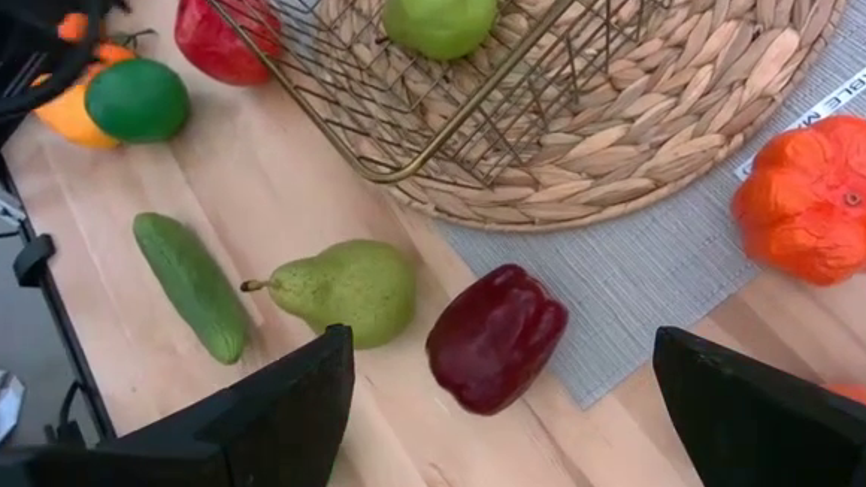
An arm moving in from the image's right side grabs the first object it reaches horizontally. Which is it, the dark red fruit at column 494, row 336 or the green pear at column 344, row 289? the dark red fruit
If something is placed just right of the dark red fruit at column 494, row 336 in the picture, is it on the side of the dark red fruit at column 494, row 336 that faces the green pear at column 344, row 289? no
Turning the picture 90 degrees anticlockwise into portrait, which half would hold the orange fruit at column 829, row 197, the bottom or top? top
Which side should I shove the orange fruit at column 829, row 197 from, left or right, so it slides out of the frame across the more distant side edge? right
